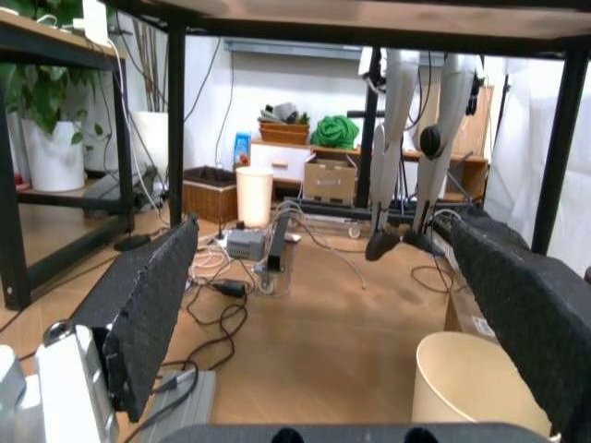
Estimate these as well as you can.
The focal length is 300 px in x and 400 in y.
**what depth is the surface at x=544, y=233 at
Tell me briefly.**
Estimated at 3.0 ft.

**For this image, determine the depth of the surface at x=283, y=221. Tell me briefly.**
Close to 5.3 ft.

**what's the real distance the surface at x=283, y=221 to the surface at x=485, y=165
Tell me briefly.**
About 5.7 ft, straight-line.

**Which of the surface at x=343, y=209 and the surface at x=485, y=165 is the camera farther from? Answer in a sentence.**
That would be the surface at x=485, y=165.

**Would you say the surface at x=511, y=91 lies more than 5 ft from where the camera is?**
Yes.

**What's the distance to the surface at x=487, y=116 from the camera position? Tell me briefly.**
7.4 ft from the camera.

